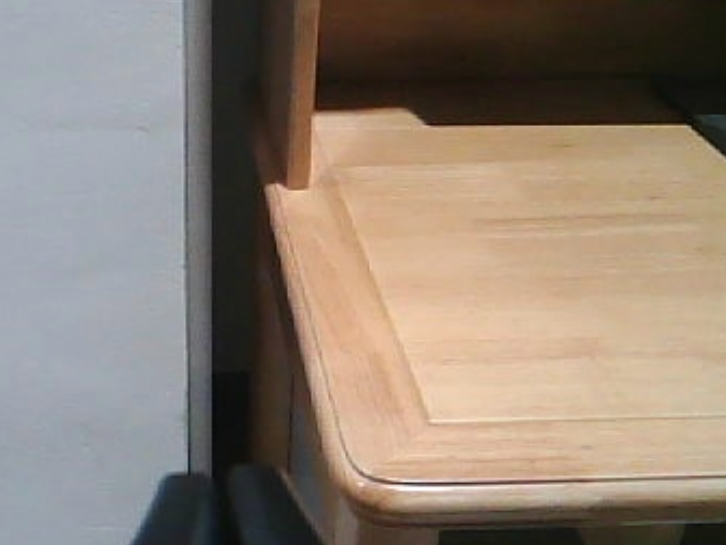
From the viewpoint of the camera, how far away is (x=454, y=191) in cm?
71.3

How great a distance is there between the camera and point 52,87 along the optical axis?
0.643 m

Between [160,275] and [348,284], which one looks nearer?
[348,284]

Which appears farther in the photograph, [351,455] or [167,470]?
[167,470]

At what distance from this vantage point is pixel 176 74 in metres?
0.653

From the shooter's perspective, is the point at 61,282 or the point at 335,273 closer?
the point at 335,273

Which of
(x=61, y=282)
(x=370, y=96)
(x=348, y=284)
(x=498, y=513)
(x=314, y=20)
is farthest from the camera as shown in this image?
(x=370, y=96)

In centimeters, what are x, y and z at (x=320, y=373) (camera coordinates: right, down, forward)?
(-2.0, 4.9, 51.9)

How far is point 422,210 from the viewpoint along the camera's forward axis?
683 millimetres

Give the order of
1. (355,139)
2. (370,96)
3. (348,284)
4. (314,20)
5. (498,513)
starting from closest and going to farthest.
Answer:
(498,513) → (348,284) → (314,20) → (355,139) → (370,96)

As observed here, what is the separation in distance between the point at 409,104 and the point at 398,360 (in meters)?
0.373

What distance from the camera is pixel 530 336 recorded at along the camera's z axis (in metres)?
0.556

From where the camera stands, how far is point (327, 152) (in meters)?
0.764

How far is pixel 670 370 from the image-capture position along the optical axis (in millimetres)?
538

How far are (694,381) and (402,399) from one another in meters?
0.139

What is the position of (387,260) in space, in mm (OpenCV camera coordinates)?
(14, -7, 622)

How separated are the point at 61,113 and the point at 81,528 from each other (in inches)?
13.13

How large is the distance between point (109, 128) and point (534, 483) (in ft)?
1.169

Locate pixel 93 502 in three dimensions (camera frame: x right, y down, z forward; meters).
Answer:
(-0.203, 0.175, 0.792)

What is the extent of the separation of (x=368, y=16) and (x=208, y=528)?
812mm

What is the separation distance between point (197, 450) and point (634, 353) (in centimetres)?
36.6

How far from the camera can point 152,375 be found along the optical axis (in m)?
0.750

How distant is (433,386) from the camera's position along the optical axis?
1.669ft
